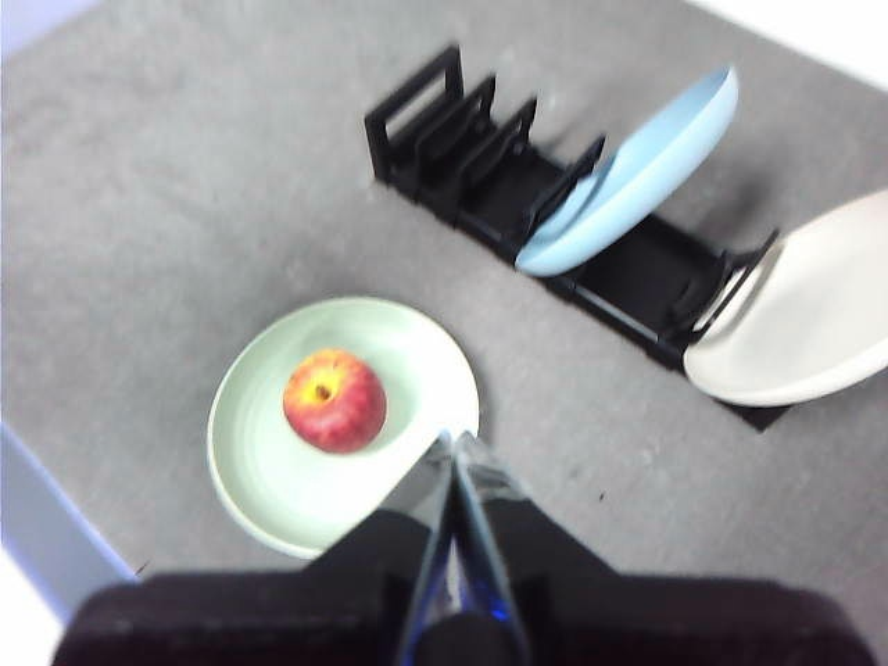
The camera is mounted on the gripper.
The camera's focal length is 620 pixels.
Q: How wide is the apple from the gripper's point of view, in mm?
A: approximately 73 mm
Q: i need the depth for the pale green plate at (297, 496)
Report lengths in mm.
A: approximately 454 mm
